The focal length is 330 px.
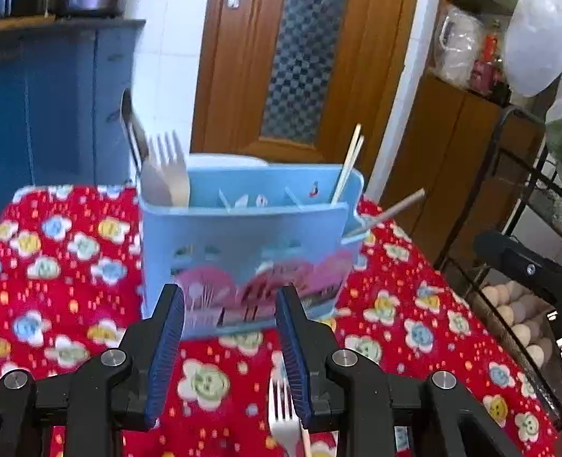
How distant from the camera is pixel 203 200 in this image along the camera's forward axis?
261 millimetres

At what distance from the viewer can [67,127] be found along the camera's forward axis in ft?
2.563

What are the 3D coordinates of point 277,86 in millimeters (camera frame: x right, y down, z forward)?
(-3, -596, 1320)

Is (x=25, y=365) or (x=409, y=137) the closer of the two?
(x=25, y=365)

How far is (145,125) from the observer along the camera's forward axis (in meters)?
1.374

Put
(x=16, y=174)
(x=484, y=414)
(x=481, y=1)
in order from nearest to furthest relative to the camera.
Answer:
(x=484, y=414), (x=16, y=174), (x=481, y=1)

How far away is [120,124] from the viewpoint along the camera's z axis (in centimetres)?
122.2

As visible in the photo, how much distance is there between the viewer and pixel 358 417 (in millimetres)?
63

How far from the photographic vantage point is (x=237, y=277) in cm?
23.7

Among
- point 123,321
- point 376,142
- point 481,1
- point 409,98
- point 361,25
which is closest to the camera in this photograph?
point 123,321

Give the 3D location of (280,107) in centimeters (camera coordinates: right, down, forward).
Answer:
(0.5, -51.8, 137.5)

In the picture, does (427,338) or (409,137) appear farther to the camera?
(409,137)

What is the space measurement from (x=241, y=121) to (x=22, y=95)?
0.959 meters

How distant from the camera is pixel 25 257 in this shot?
0.949 ft

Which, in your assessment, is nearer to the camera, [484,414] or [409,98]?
[484,414]

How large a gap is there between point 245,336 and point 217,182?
0.432ft

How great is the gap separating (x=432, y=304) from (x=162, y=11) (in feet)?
4.545

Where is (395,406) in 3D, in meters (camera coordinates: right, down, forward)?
(0.029, 0.043, 0.070)

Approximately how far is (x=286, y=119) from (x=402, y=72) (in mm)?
583

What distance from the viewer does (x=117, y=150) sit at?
1261 mm

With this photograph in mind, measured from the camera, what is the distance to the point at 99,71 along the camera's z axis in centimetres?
89.2

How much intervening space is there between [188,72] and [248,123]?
34.7 cm

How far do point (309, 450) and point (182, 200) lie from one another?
0.210 metres
